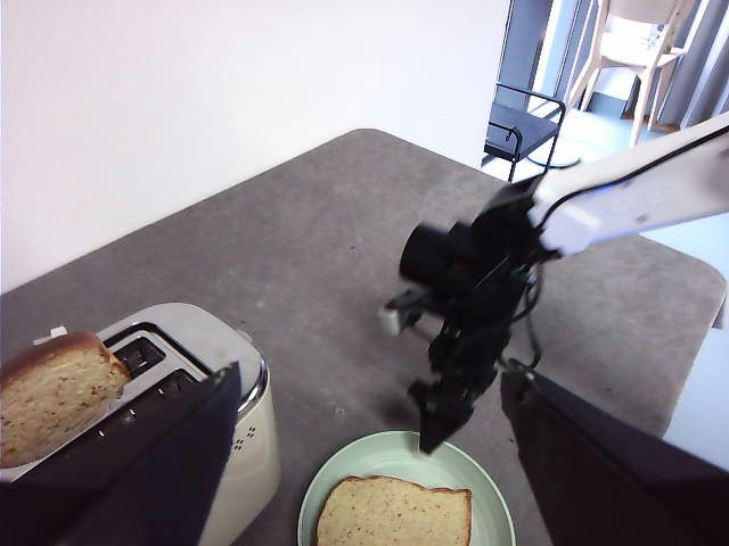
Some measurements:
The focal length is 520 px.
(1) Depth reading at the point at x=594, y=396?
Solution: About 25.1 inches from the camera.
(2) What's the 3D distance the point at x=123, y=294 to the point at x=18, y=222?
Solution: I get 6.6 inches.
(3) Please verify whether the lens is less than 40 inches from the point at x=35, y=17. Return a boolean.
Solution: True
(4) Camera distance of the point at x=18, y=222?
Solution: The depth is 28.1 inches.
